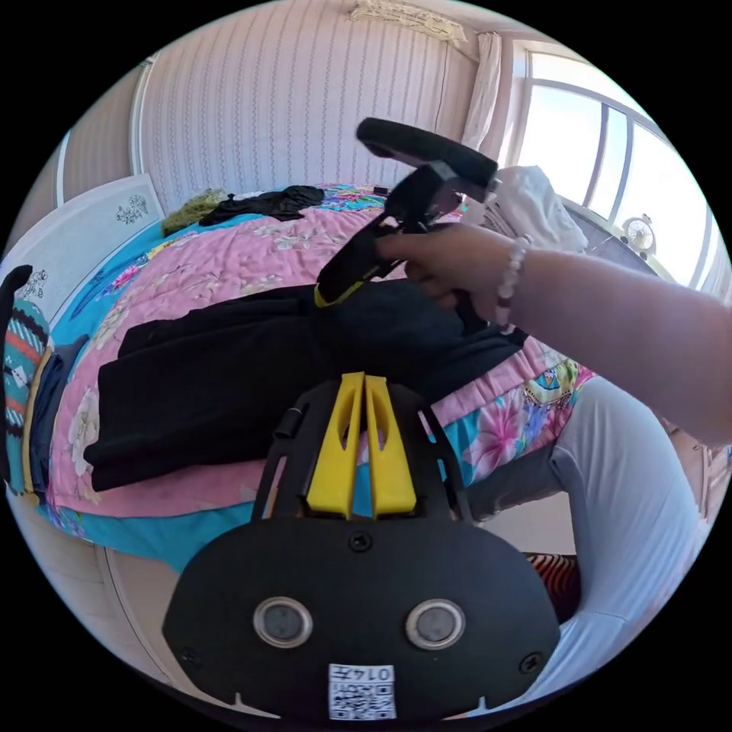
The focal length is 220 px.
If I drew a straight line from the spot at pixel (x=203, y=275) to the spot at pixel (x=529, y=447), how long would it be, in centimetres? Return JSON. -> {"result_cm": 66}
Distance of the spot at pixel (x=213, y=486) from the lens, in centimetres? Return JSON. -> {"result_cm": 15}
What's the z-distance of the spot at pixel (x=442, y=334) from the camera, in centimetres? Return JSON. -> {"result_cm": 24}
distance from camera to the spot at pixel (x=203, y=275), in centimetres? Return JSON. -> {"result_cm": 32}
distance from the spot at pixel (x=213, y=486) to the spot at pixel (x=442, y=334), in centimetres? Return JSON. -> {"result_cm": 29}
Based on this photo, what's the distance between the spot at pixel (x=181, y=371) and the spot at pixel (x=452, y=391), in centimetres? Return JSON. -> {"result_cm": 28}
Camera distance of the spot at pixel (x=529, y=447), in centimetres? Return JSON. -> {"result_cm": 28}
